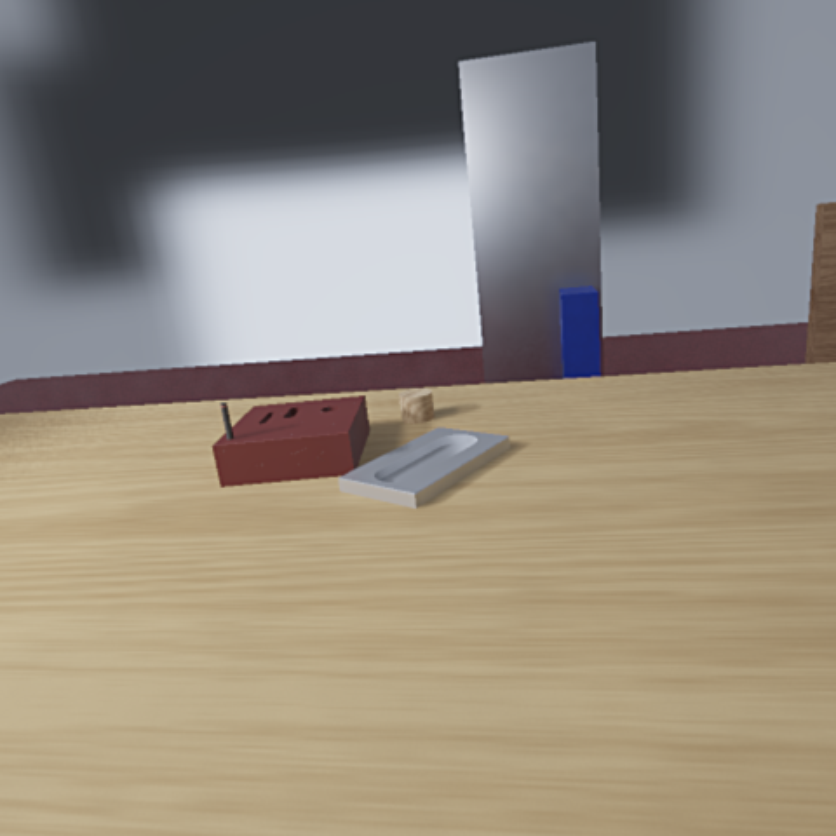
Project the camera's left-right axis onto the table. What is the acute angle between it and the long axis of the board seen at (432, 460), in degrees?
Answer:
52
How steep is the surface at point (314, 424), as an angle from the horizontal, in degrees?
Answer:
0
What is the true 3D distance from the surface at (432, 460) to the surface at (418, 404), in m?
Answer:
0.092
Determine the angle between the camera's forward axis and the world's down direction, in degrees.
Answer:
74
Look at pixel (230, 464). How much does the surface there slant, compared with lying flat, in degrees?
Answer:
90
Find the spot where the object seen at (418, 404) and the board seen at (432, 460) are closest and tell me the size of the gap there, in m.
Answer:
0.043
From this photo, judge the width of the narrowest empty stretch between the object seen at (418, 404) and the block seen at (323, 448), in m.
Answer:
0.028
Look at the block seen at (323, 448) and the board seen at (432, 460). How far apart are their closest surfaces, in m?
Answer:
0.010
